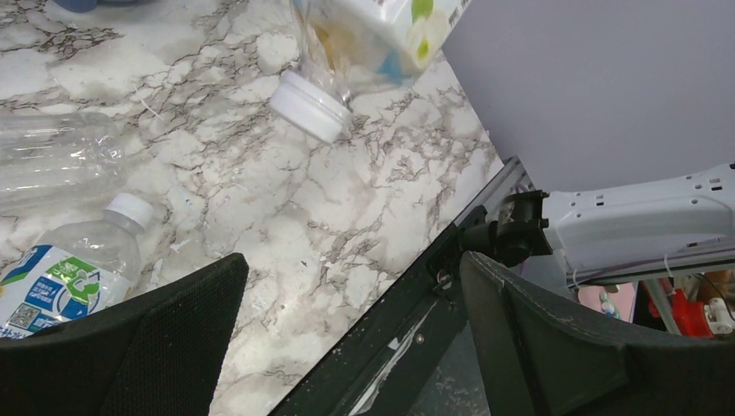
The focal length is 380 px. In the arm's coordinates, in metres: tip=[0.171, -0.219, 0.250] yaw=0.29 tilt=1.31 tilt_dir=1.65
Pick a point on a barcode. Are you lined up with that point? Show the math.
Barcode: at (23, 315)
Going straight down, the gripper lands at: (188, 313)
Error right in the image ≈ -0.103 m
Error up in the image ≈ -0.013 m
Image right, in the arm's axes = (cos(yaw), sin(yaw)) = (cos(0.29), sin(0.29)) = (0.958, 0.286)
Image up, in the arm's axes = (-sin(yaw), cos(yaw)) = (-0.286, 0.958)
Move = error right * image right + error up * image up = -0.103 * (0.958, 0.286) + (-0.013) * (-0.286, 0.958) = (-0.095, -0.042) m
Target = tip + move = (0.171, -0.219) + (-0.095, -0.042) = (0.076, -0.261) m
Distance to move = sqrt((-0.095)^2 + (-0.042)^2) = 0.104 m
Lined up (within 0.02 m)? 0.104 >= 0.02, so no
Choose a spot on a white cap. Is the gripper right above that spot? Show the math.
White cap: at (302, 103)
Going straight down, the gripper lands at: (188, 313)
Error right in the image ≈ -0.034 m (measured parallel to the ground, though from here the point appears right of the landing spot)
Error up in the image ≈ 0.051 m
Image right, in the arm's axes = (cos(yaw), sin(yaw)) = (cos(0.29), sin(0.29)) = (0.958, 0.286)
Image up, in the arm's axes = (-sin(yaw), cos(yaw)) = (-0.286, 0.958)
Move = error right * image right + error up * image up = -0.034 * (0.958, 0.286) + 0.051 * (-0.286, 0.958) = (-0.047, 0.039) m
Target = tip + move = (0.171, -0.219) + (-0.047, 0.039) = (0.124, -0.180) m
Distance to move = sqrt((-0.047)^2 + 0.039^2) = 0.061 m
Lined up (within 0.02 m)? 0.061 >= 0.02, so no
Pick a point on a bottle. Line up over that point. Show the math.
Bottle: at (74, 275)
Going straight down, the gripper lands at: (188, 313)
Error right in the image ≈ -0.086 m
Error up in the image ≈ 0.012 m
Image right, in the arm's axes = (cos(yaw), sin(yaw)) = (cos(0.29), sin(0.29)) = (0.958, 0.286)
Image up, in the arm's axes = (-sin(yaw), cos(yaw)) = (-0.286, 0.958)
Move = error right * image right + error up * image up = -0.086 * (0.958, 0.286) + 0.012 * (-0.286, 0.958) = (-0.086, -0.013) m
Target = tip + move = (0.171, -0.219) + (-0.086, -0.013) = (0.085, -0.232) m
Distance to move = sqrt((-0.086)^2 + (-0.013)^2) = 0.087 m
Lined up already (within 0.02 m)? 0.087 >= 0.02, so no
